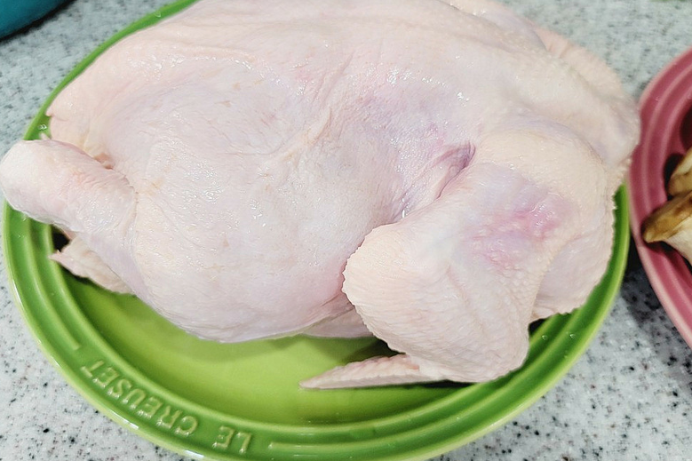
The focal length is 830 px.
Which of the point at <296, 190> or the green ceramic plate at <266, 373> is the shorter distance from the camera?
The point at <296, 190>.
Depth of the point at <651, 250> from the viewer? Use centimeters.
About 35.3 cm.
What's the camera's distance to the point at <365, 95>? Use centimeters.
About 31.1 cm.
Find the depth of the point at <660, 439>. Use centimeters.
About 34.8 cm.
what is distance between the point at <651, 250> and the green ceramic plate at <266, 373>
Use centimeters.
About 17.0 cm.
